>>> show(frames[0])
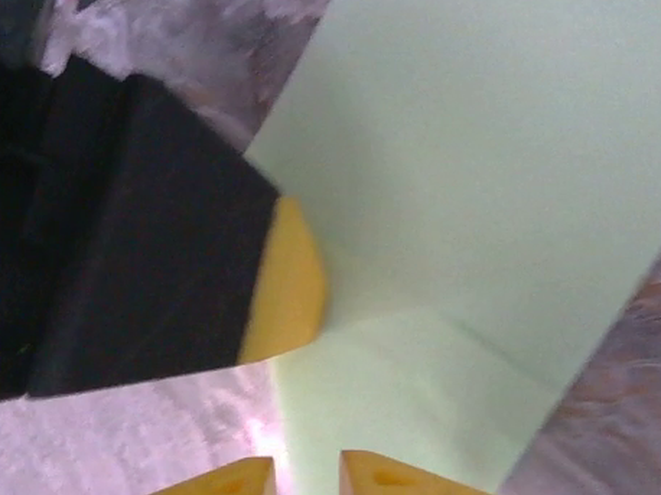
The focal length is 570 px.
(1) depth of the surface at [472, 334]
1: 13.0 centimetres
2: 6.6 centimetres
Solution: 1
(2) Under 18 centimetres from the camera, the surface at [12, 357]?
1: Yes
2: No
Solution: 1
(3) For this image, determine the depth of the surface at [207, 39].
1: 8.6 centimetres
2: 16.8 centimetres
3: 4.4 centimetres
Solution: 2
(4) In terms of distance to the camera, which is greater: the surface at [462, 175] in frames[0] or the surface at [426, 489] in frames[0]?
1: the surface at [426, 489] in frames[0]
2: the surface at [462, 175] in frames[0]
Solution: 2
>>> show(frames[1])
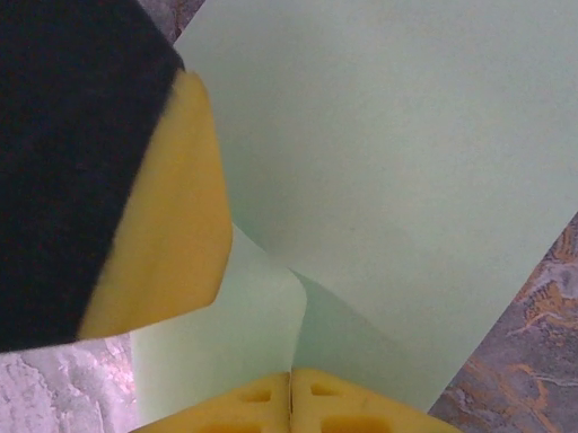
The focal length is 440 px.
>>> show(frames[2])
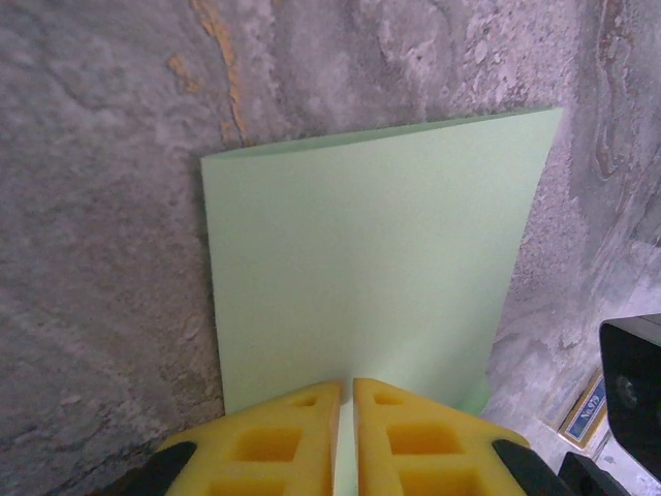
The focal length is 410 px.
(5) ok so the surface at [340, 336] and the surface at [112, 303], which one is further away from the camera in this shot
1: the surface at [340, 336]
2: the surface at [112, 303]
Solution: 1
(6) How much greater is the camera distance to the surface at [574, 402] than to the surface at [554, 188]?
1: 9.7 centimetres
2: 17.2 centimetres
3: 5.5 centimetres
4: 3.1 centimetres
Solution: 2
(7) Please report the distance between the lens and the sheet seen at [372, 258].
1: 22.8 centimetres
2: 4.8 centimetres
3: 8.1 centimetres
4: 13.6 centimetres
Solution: 3
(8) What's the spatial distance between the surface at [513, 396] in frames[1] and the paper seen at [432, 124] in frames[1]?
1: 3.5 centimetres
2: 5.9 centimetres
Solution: 2
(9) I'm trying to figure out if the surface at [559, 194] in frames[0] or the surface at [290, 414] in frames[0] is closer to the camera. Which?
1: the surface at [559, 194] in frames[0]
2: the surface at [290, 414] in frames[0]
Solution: 1
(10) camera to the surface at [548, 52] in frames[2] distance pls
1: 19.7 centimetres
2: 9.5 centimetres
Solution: 2
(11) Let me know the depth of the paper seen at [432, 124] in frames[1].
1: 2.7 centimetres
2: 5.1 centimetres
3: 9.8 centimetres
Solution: 3
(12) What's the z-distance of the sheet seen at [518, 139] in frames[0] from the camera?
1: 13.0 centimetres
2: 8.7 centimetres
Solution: 1
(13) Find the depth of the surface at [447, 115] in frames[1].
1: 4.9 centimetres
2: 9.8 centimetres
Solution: 2
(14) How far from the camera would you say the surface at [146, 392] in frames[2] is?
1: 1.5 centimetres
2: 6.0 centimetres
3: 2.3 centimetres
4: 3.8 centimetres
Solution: 2
